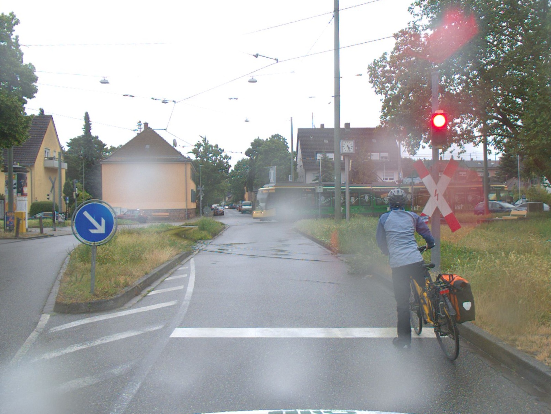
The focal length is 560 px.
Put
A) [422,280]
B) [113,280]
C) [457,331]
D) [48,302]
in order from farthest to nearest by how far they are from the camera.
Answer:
[113,280] > [48,302] > [422,280] > [457,331]

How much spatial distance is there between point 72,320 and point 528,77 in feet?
114

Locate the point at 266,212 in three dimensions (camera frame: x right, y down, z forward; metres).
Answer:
(-0.76, 0.41, 48.49)

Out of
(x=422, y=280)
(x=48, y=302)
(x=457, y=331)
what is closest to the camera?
(x=457, y=331)

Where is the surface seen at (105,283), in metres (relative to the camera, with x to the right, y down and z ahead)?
(-3.04, 1.29, 9.98)

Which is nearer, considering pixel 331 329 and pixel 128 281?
pixel 331 329

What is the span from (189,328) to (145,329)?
67cm

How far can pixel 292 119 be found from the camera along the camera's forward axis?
70.0m

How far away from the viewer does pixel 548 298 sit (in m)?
6.85

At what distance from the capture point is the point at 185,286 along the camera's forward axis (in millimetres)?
10487

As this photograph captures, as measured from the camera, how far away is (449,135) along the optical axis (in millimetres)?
37424

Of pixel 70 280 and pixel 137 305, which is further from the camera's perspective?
pixel 70 280

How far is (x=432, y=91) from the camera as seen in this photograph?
33.6 metres

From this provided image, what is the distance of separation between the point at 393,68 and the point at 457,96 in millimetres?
28607

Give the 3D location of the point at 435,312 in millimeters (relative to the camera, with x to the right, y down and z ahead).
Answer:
(1562, 982, 5410)

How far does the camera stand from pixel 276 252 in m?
17.6

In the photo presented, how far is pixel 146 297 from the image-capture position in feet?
29.0

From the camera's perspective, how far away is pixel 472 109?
119 feet

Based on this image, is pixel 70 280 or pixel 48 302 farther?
pixel 70 280

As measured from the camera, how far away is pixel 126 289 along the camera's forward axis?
8.84 metres

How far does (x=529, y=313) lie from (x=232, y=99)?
1874cm

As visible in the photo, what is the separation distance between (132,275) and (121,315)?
278 centimetres

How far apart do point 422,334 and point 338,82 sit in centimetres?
2189
